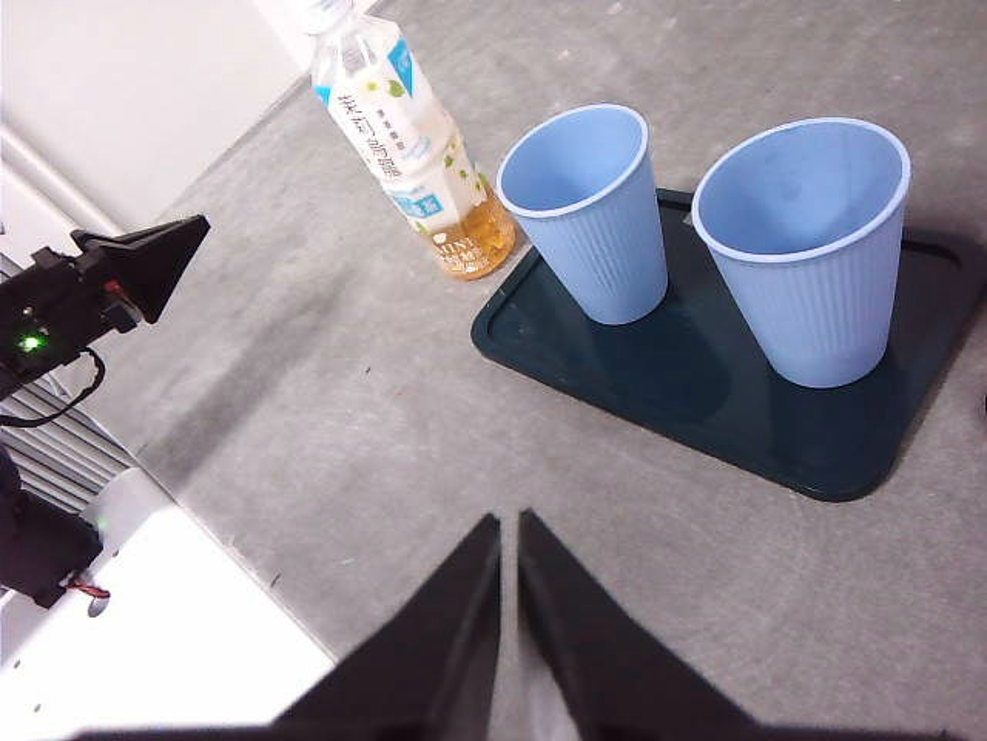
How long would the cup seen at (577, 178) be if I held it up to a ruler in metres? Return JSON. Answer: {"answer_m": 0.120}
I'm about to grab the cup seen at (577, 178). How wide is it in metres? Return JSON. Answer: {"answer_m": 0.075}
